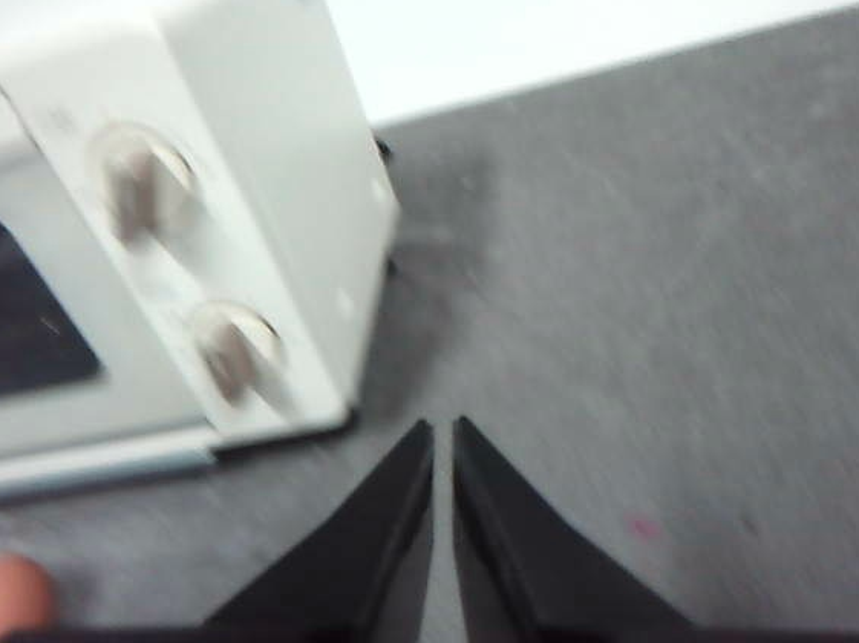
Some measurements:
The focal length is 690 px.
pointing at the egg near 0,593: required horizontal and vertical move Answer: The alignment correction needed for the egg near 0,593 in the tool frame is 173 mm to the left and 144 mm down.
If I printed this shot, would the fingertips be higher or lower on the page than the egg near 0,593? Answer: In the shot, the fingertips appear higher than the egg near 0,593.
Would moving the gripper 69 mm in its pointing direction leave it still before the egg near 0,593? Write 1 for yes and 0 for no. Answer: 1
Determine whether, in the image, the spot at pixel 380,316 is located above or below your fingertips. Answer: In the image, the spot at pixel 380,316 is above the fingertips.
